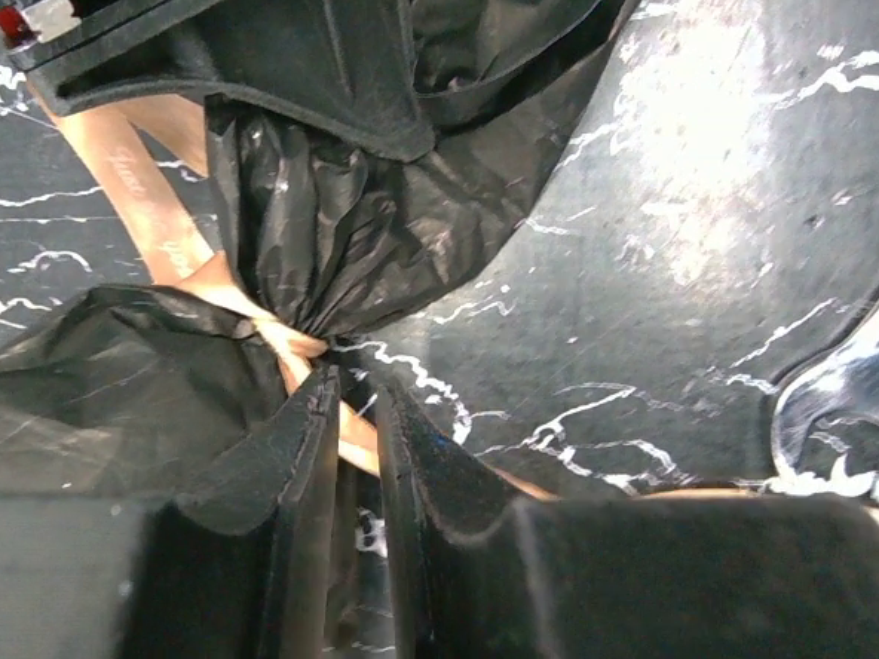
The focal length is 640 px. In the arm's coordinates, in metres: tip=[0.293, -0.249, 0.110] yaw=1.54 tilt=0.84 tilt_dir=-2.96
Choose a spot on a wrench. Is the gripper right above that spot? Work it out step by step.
Wrench: pixel (864, 383)
Where the gripper would land: (416, 341)
Gap right in the picture ≈ 0.145 m
Gap up in the picture ≈ -0.010 m
Picture right, in the arm's axes = (cos(yaw), sin(yaw)) = (cos(1.54), sin(1.54)) = (0.031, 1.000)
Picture up, in the arm's axes = (-sin(yaw), cos(yaw)) = (-1.000, 0.031)
Move = gap right × picture right + gap up × picture up = 0.145 × (0.031, 1.000) + (-0.010) × (-1.000, 0.031) = (0.014, 0.145) m
New position = tip + move = (0.293, -0.249) + (0.014, 0.145) = (0.307, -0.104) m
Length of the move = √(0.014² + 0.145²) = 0.146 m
Lined up (within 0.02 m)? 0.146 ≥ 0.02, so no
